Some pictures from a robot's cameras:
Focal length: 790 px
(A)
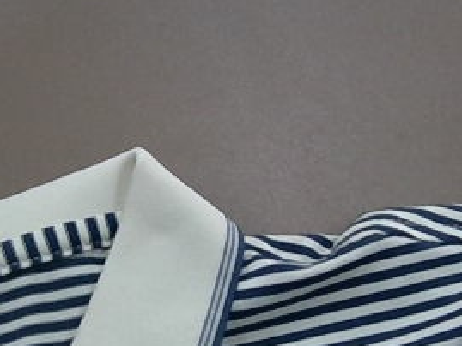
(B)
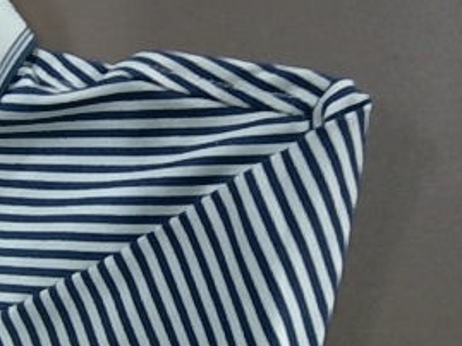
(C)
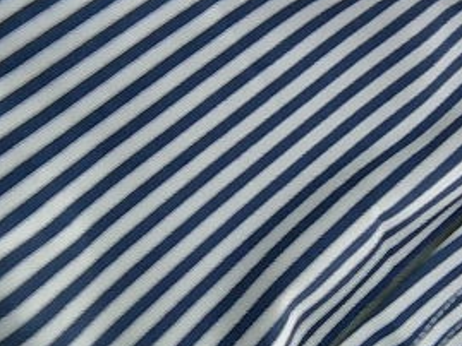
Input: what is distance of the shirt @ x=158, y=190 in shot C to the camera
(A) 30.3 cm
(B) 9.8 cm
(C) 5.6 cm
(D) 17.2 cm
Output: (D)
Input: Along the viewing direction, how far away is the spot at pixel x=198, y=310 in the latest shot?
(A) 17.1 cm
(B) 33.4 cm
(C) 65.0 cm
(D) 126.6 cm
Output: (A)
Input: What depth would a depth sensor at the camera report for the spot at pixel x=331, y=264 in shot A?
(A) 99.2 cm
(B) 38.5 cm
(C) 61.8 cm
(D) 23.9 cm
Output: (D)
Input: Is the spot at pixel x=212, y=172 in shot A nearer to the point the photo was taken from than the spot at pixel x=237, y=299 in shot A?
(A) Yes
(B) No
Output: (B)
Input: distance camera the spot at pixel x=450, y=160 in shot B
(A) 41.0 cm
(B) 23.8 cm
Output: (B)
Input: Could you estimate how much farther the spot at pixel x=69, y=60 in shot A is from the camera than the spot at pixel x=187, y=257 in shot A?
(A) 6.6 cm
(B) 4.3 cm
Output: (A)
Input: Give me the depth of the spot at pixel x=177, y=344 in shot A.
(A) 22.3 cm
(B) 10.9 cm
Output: (A)
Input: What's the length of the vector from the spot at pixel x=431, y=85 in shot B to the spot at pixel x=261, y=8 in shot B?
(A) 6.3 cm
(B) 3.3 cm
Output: (A)
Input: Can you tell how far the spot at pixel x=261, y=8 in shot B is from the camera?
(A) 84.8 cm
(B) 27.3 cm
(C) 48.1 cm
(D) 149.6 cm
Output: (B)
